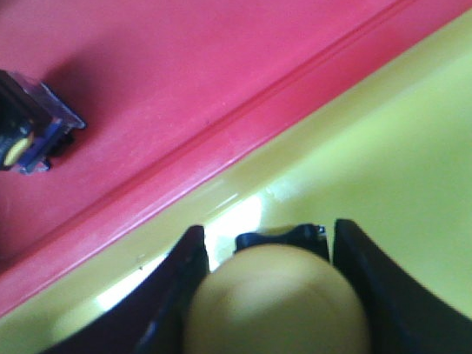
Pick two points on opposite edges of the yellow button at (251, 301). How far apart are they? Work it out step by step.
Real size ≈ 3.4 cm
Endpoints: (192, 301), (360, 301)
Size in pixels = 360 − 192 = 168 px
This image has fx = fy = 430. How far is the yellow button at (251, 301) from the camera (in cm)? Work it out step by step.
Depth = focal length × real size ÷ size in pixels = 430 × 3.4 ÷ 168 = 8.7 cm
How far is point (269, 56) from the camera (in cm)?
19.7
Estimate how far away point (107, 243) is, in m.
0.16
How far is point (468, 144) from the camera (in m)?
0.18
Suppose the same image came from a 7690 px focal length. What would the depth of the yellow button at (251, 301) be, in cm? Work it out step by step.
Depth = focal length × real size ÷ size in pixels = 7690 × 3.4 ÷ 168 = 155.6 cm
